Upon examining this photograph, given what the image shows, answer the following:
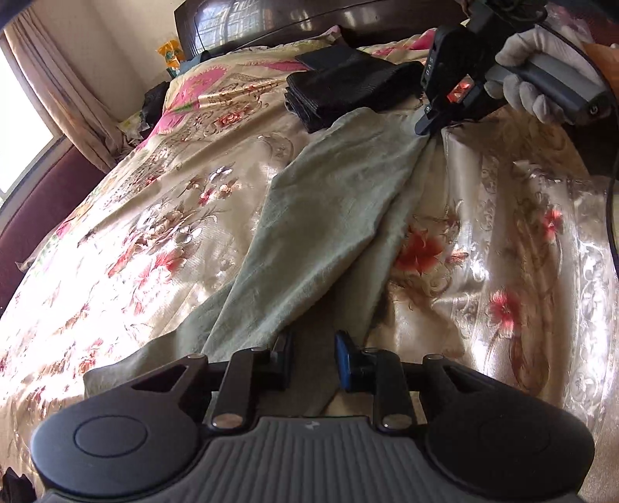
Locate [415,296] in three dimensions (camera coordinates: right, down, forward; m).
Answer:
(0.067, 0.017, 0.179)

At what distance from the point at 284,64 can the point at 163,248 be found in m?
0.67

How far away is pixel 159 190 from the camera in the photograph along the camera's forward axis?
0.51 m

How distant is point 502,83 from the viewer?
6.74 inches

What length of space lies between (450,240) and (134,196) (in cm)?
62.3

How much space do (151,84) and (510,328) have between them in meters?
2.62

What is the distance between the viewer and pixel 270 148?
0.40 m

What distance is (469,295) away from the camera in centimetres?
15.6

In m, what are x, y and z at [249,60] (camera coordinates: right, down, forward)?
(-0.206, -0.691, 0.755)

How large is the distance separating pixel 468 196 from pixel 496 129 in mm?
135

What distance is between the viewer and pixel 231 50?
103.3cm

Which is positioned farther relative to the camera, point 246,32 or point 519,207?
point 246,32

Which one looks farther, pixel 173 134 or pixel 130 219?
pixel 173 134

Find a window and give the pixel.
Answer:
(23, 115)

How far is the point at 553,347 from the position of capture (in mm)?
129

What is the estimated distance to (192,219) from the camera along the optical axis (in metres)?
0.37

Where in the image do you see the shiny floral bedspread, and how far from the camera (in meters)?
(154, 231), 0.398 meters

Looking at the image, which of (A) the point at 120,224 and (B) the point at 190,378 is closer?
(B) the point at 190,378

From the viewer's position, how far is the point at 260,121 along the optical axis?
529mm

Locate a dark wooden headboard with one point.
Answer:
[309,19]
